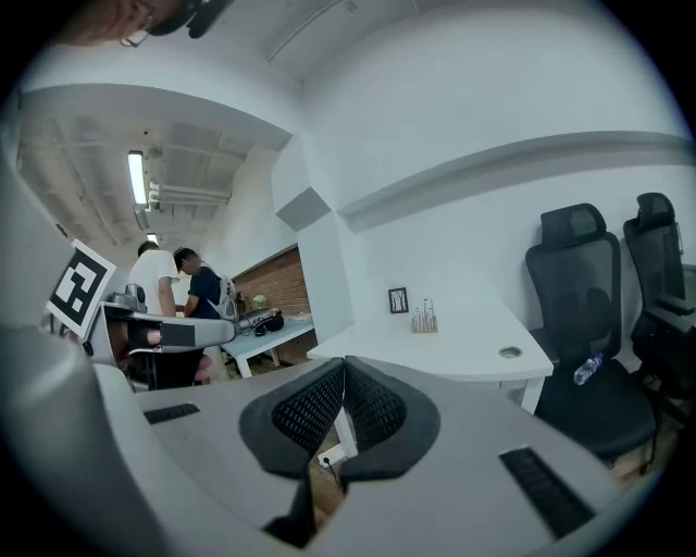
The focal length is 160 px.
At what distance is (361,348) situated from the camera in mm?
604

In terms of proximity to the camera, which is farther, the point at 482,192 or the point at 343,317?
the point at 343,317

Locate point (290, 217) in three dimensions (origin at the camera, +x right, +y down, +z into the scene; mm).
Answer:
(-403, -435, 1138)

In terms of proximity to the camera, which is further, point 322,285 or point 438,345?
point 322,285

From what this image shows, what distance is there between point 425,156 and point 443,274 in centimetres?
62.7

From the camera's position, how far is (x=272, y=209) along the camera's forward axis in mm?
1586

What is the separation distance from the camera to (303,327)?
1240 mm

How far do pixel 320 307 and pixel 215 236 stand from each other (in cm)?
348.3

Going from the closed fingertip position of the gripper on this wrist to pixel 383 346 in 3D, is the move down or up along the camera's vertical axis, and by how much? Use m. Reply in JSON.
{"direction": "down", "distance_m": 0.211}

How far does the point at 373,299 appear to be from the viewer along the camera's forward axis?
111.0 cm

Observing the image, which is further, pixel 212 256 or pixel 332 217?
pixel 212 256

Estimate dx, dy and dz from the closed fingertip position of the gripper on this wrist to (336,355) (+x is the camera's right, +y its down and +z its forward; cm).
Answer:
(-2.8, 24.2, 47.5)

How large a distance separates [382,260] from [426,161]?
621mm

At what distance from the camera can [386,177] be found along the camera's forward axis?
0.802 metres

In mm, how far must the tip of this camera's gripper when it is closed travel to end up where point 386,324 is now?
776

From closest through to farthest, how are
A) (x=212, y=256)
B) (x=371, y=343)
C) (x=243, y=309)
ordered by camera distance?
(x=371, y=343), (x=243, y=309), (x=212, y=256)

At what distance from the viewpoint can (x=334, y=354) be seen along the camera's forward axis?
59.6cm

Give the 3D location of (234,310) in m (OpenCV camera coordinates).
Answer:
(-0.952, 0.293, 1.240)

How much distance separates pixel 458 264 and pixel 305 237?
102.3cm

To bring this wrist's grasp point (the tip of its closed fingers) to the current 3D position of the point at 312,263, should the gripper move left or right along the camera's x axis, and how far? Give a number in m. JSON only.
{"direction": "left", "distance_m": 0.233}

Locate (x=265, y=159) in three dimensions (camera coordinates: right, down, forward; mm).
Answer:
(-969, -1419, 1639)

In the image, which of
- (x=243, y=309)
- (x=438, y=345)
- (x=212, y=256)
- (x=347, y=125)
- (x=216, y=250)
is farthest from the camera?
(x=212, y=256)

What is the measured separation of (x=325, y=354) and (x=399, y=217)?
0.852m

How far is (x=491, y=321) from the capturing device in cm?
51.9

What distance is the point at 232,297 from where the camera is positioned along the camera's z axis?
124.6 centimetres

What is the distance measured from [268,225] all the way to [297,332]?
118.2 cm

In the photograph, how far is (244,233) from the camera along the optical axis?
206.3cm
